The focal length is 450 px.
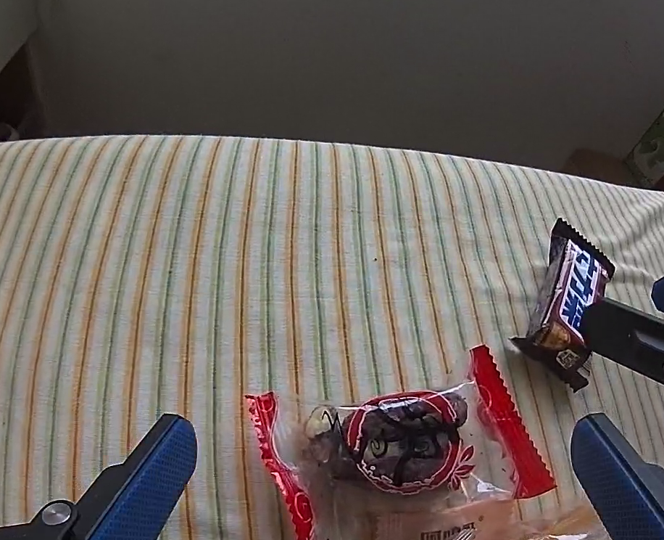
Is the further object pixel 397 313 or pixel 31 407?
pixel 397 313

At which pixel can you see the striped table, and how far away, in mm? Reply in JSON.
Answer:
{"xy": [176, 277], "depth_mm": 159}

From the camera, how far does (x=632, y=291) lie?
20.6 cm

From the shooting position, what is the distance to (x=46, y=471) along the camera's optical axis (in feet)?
0.363

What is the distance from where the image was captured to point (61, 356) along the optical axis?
0.133 metres

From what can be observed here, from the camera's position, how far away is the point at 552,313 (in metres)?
0.164

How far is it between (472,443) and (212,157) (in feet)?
0.523

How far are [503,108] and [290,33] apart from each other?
36.9cm

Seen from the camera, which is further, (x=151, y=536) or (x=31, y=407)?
(x=31, y=407)

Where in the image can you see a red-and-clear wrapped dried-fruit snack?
(401, 448)

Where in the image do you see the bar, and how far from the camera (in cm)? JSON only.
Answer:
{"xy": [567, 306], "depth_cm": 16.5}

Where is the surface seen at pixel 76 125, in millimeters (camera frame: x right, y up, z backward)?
(-431, 240, -631)

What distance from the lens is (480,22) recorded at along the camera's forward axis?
539 millimetres

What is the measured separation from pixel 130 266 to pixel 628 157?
3.172 feet

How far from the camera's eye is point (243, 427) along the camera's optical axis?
135 millimetres

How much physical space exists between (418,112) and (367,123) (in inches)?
3.25

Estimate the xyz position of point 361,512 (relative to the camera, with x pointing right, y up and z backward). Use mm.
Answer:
(7, -74, -122)

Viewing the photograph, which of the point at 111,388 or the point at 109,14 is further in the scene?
the point at 109,14

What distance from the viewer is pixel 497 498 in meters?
0.120

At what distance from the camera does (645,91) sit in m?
0.632
